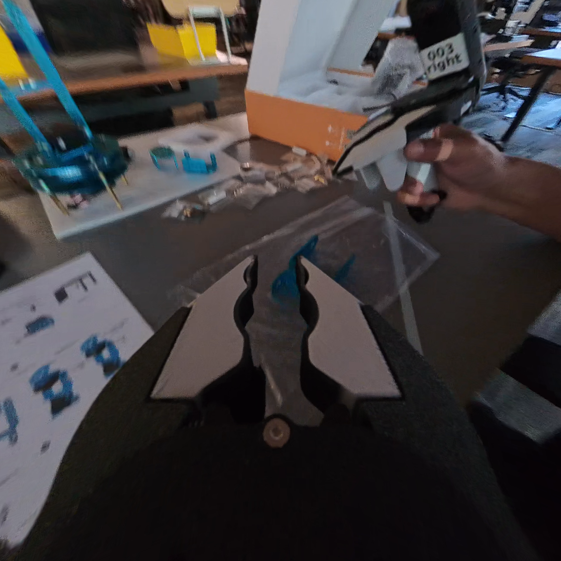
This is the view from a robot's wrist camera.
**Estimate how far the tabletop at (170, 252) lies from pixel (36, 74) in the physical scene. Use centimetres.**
Approximately 124.5 cm

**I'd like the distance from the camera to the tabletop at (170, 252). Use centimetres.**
Approximately 30.5 cm

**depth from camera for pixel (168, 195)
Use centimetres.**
Approximately 38.4 cm

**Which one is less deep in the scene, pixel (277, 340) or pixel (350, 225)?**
Pixel (277, 340)

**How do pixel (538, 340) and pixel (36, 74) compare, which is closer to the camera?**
Pixel (538, 340)

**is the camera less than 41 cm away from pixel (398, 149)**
Yes

